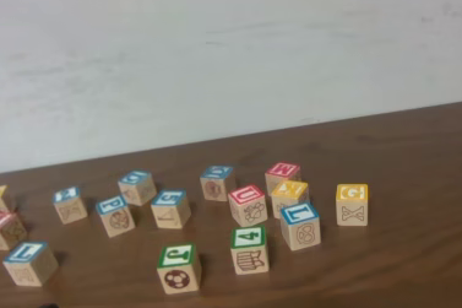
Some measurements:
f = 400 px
Prompt: To get the yellow-faced cube at (353,192) out of the picture by the shortest sideways route, do I slide it right or left?
Response: right

Prompt: If you scatter-plot the objects' pixel coordinates on matplotlib's default y-up axes without inverting them, which of the block at (28,261) or the yellow-faced cube at (353,192) is plotted higher?
Response: the block

Prompt: With sorted(objs, key=lambda o: o.x), would the block at (28,261) appear before or after a detection at the image's centre column?
Response: before

Prompt: If the gripper ignored the item closer to the image's top edge, which of the yellow-faced cube at (353,192) or the block at (28,261) would it pick?
Response: the block

Prompt: Would a gripper moving from the block at (28,261) to the yellow-faced cube at (353,192) need to go rightward in the frame?
Response: yes

